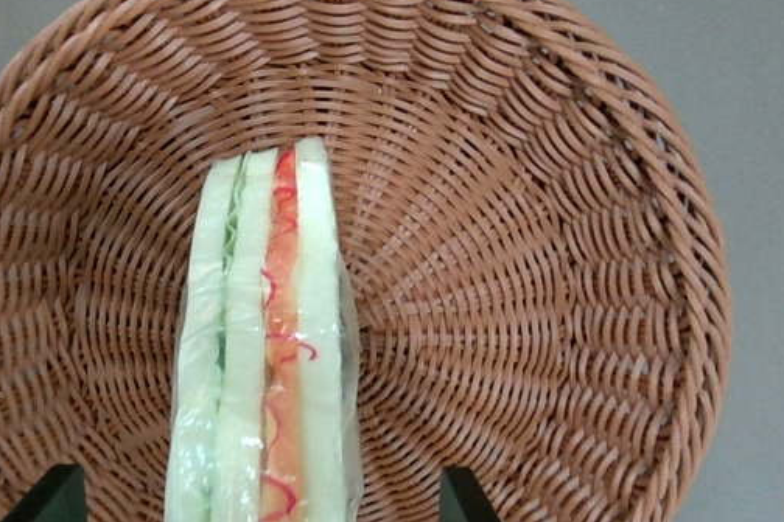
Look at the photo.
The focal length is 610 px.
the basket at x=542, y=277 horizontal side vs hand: right
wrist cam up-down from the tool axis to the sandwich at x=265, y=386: 2.1 cm up
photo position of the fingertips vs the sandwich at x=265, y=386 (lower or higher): lower
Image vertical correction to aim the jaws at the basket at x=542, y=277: up
